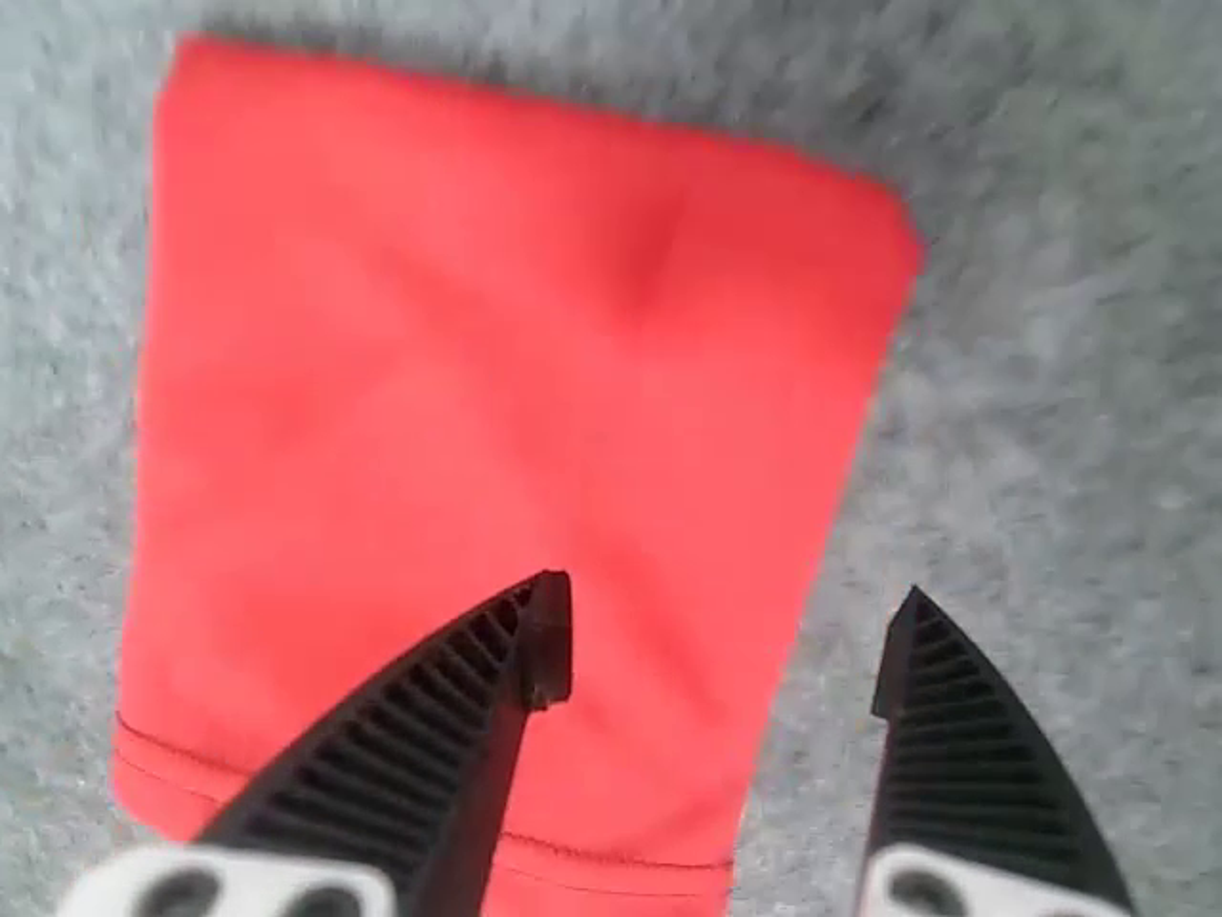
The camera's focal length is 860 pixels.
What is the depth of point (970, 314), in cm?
17.3
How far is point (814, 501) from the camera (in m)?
0.187
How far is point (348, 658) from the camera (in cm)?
21.5
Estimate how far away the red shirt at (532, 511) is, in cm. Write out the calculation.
True size ~ 16.3 cm
Edge pixels: (140, 432), (814, 568)
Apparent size = sqrt((814 - 140)**2 + (568 - 432)**2) = 688 px
Distance from the camera = focal length * true size / apparent size = 860 * 16.3 / 688 = 20.4 cm
